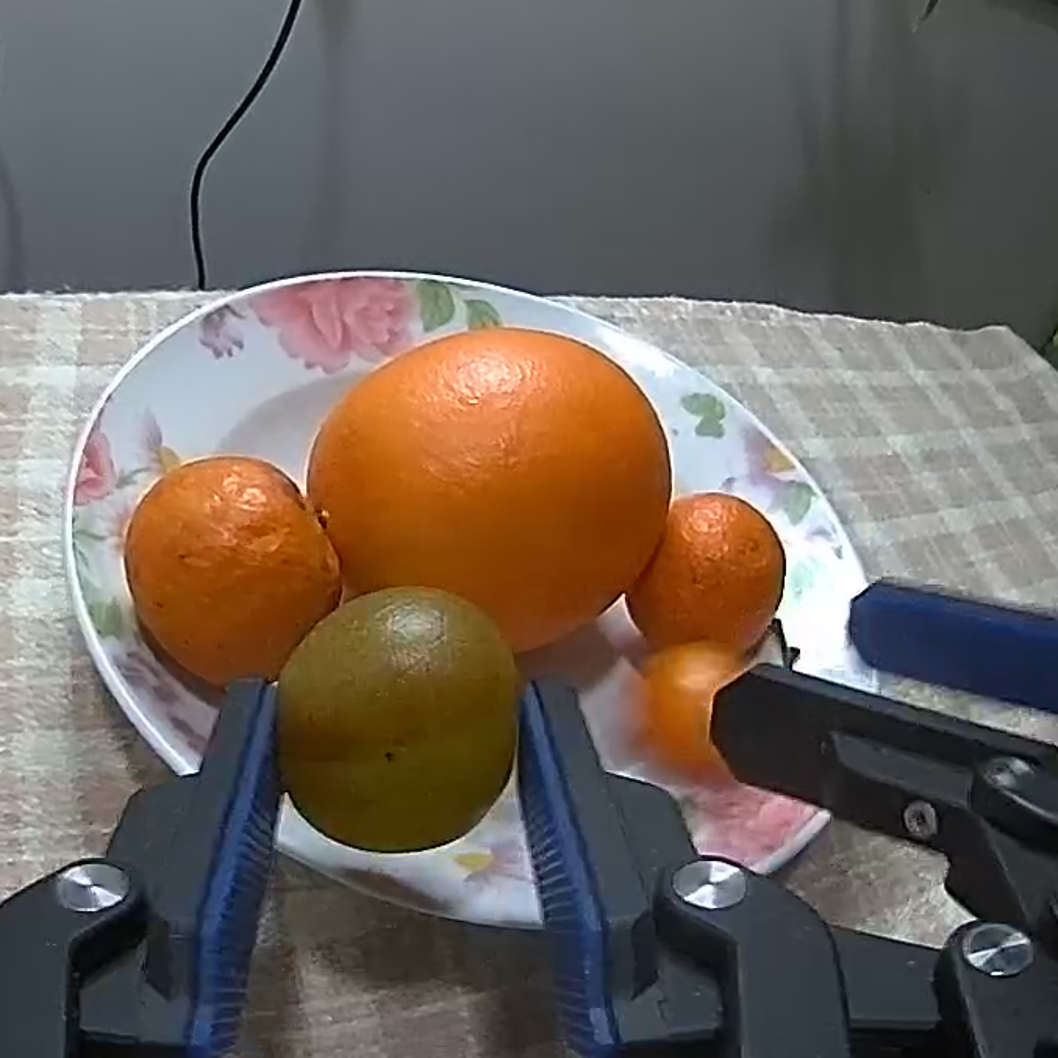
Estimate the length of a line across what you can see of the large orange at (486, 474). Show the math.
Actual span ~ 6.8 cm
Edge pixels: (327, 420), (660, 534)
Span in pixels = sqrt((660 - 327)**2 + (534 - 420)**2) = 352 px
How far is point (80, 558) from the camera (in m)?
0.164
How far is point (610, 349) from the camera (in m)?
0.260
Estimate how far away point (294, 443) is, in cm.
22.8
